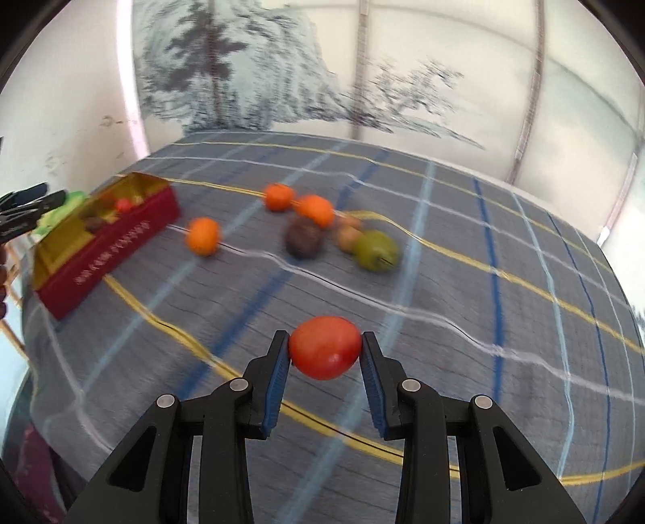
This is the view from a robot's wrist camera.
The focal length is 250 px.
### Which would be the incorrect pick if the instruction was 'take the one on the right in this view', the green tomato at 375,250 or the small orange at 278,195?
the small orange

### Imagine walking toward the camera from a point far beyond both objects along its line of sight. Which would you reach first, the green tomato at 375,250 or the red tomato at 325,346?
the green tomato

### Flicking between left and right images of a stereo camera here, which would appear to jump more: the small orange at 278,195 or the red tomato at 325,346?
the red tomato

### Which direction, left or right from the camera's perspective, does the small orange at 278,195 travel if someone pushes it directly away from the green tomato at 375,250?
left

